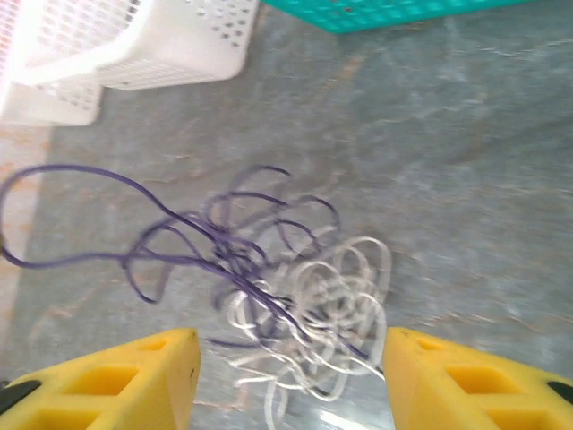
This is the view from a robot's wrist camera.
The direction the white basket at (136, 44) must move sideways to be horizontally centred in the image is right.
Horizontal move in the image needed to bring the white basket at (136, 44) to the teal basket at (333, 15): right.
